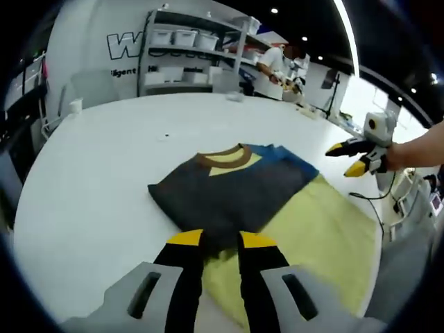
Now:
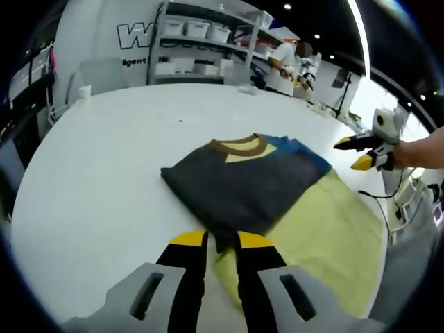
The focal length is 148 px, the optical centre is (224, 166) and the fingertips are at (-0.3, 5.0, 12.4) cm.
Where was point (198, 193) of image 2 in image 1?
[183, 207]
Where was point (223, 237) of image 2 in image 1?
[206, 247]
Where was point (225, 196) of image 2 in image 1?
[209, 209]
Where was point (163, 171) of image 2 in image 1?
[150, 187]
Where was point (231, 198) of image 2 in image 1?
[215, 210]
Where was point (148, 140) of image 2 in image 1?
[136, 156]
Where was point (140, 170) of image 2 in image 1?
[129, 186]
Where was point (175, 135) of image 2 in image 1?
[161, 150]
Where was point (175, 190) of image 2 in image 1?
[163, 206]
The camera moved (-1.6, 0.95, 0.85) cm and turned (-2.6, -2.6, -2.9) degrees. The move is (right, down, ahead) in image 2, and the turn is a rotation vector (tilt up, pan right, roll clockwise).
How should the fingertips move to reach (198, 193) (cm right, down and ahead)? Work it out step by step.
In image 1: (183, 207)
Lens distortion: small
With the camera's turn undone = (183, 207) rotated by (2.6, 2.6, 2.9) degrees = (189, 198)
Parallax in x = 189 - 198 = -9 px, too small to triangulate
Depth: about 18.5 cm
Right of the camera: about -3.4 cm
Down from the camera: about 3.5 cm
From the fingertips = (right, down, depth) - fingertips = (-3.4, 3.5, 18.5) - (-0.3, 5.0, 12.4) = (-3.1, -1.5, 6.1) cm
If I closed now, would that point be between the fingertips? no
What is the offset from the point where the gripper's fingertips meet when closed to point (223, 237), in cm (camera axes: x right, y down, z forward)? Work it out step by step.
In image 1: (206, 247)
Lens distortion: too large to triangulate
Depth: about 13.9 cm
Right of the camera: about -0.1 cm
Down from the camera: about 7.3 cm
From the fingertips = (right, down, depth) - fingertips = (-0.1, 7.3, 13.9) - (-0.3, 5.0, 12.4) = (0.2, 2.3, 1.5) cm
If I closed now, would that point be between the fingertips? no
